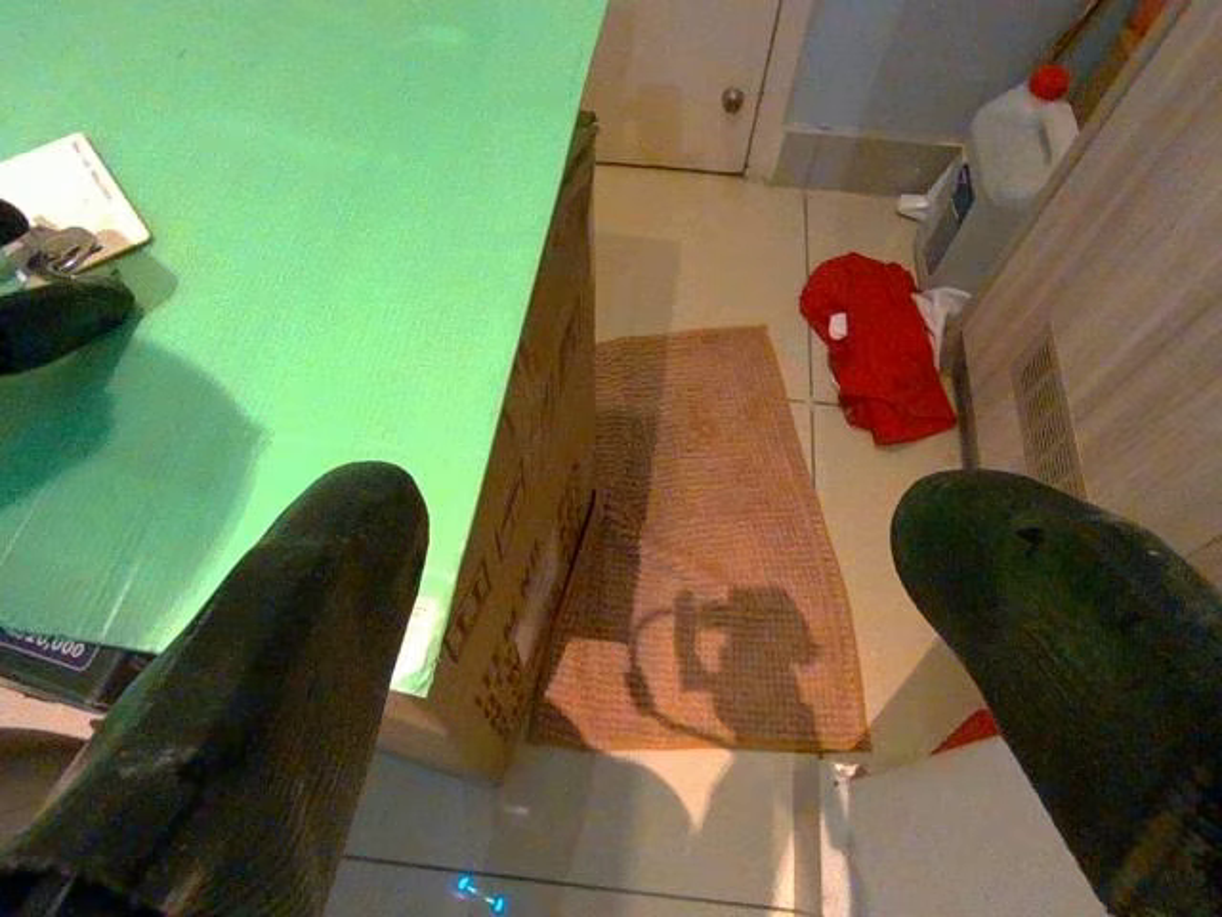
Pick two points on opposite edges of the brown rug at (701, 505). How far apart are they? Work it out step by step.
Actual span ≈ 48.4 cm
Edges: (699, 744), (703, 332)
Span in the image = √((703 − 699)² + (744 − 332)²) = 412 px
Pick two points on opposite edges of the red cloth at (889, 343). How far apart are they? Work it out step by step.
Actual span ≈ 11.8 cm
Edges: (829, 363), (927, 332)
Span in the image = √((927 − 829)² + (363 − 332)²) = 103 px
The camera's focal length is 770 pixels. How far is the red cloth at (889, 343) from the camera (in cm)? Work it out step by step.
Distance = focal length × actual span ÷ span in the image = 770 × 11.8 ÷ 103 = 88.2 cm
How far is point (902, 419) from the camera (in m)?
0.890
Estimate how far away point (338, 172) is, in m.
0.341
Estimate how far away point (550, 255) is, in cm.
34.8
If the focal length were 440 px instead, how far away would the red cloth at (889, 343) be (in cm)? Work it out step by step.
Distance = focal length × actual span ÷ span in the image = 440 × 11.8 ÷ 103 = 50.4 cm
